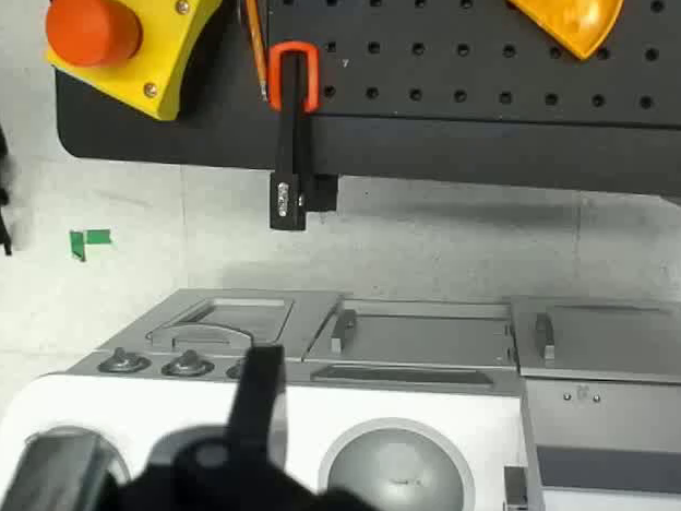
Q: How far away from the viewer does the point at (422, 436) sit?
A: 32.3 inches
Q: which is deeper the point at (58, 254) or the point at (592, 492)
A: the point at (58, 254)
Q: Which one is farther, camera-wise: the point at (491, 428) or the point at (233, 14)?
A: the point at (491, 428)
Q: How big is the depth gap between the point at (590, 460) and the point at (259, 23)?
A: 8.3 inches
